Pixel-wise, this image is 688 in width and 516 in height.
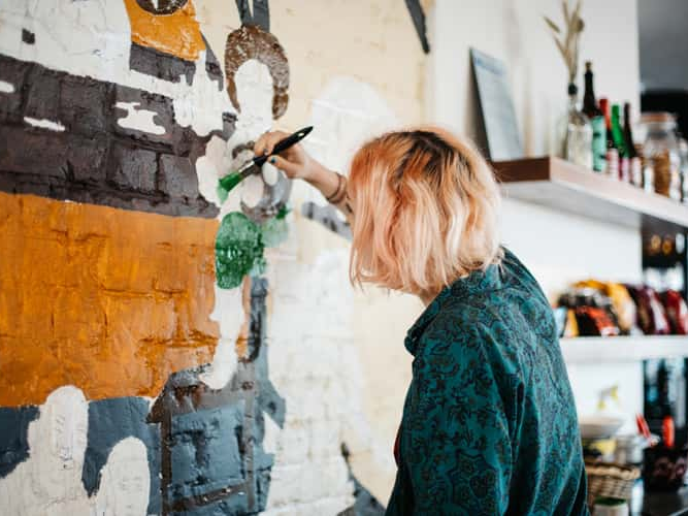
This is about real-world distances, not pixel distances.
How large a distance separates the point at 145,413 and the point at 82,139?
1.75 feet

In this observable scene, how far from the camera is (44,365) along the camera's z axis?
1.33 meters

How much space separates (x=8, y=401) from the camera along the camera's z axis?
1.27m

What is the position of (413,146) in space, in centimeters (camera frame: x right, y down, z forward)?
(13, -21, 147)

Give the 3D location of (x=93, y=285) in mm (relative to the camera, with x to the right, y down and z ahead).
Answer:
(-459, 50, 1414)

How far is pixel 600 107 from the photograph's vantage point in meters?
3.08

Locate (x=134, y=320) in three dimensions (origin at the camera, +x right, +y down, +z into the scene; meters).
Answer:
(-0.40, 0.12, 1.49)

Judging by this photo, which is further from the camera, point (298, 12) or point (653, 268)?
point (653, 268)

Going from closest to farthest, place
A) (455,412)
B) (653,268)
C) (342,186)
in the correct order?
(455,412), (342,186), (653,268)

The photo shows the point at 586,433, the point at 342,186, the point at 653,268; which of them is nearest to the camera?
the point at 342,186

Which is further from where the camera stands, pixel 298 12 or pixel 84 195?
pixel 298 12

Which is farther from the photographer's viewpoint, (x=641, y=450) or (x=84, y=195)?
(x=641, y=450)

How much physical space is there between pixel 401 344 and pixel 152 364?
846 mm

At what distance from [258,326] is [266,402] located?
0.18 metres

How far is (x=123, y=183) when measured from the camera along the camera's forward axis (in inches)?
58.3

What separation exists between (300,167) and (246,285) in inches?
11.4

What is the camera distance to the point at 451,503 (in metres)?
1.20

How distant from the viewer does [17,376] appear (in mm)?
1282

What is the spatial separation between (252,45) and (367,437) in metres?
1.02

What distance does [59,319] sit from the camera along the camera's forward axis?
4.45ft

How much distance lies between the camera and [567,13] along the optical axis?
3.04 m

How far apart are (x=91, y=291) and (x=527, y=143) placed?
1.91 metres

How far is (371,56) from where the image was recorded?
2091mm
